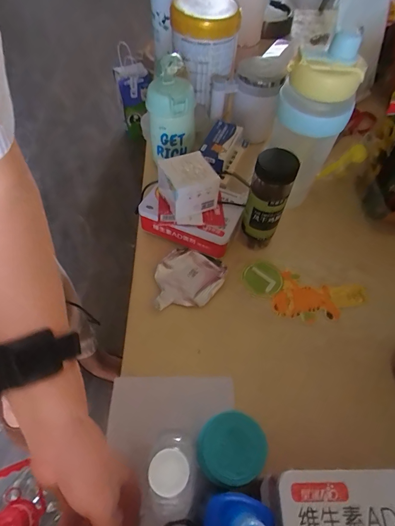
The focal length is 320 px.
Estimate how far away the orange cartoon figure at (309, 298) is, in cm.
46.2
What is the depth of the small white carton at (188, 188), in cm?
46.1
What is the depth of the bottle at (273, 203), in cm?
45.6
